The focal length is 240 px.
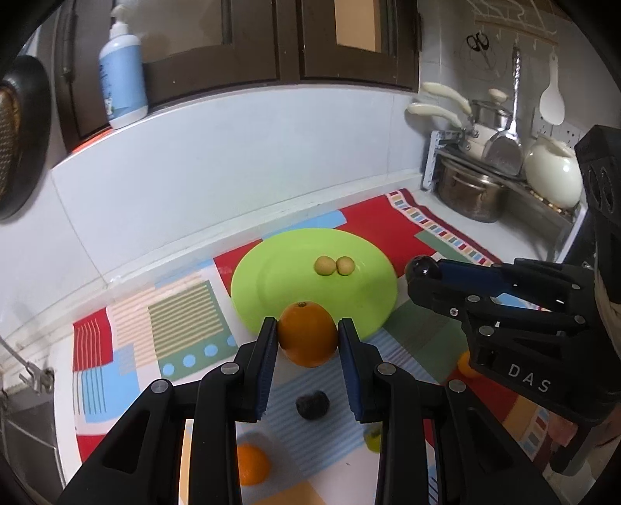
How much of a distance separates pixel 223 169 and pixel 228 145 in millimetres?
36

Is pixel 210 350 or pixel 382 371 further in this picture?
pixel 210 350

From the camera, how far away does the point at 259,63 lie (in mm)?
275

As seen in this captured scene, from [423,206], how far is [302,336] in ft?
1.564

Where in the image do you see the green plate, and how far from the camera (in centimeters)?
[272, 272], 33.6 centimeters

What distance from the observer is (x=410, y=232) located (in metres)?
0.411

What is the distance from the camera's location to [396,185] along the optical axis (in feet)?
1.612

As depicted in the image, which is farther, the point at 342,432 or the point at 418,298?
the point at 342,432

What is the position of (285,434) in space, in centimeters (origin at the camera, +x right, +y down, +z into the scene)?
(-2.1, 16.0, 18.2)

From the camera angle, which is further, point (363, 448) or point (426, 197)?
point (426, 197)

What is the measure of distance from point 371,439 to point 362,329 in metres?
0.120

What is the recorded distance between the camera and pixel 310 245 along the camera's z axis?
1.214 feet

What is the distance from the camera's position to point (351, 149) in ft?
1.292

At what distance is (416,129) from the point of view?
44.5cm

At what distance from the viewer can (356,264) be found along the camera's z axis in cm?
33.7

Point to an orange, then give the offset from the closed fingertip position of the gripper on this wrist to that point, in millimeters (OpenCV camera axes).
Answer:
(307,334), offset (0, -1, -22)

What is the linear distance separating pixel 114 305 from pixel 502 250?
706 mm

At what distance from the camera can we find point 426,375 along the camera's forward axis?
217 mm

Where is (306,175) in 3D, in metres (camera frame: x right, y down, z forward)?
(-0.003, -0.147, 0.379)
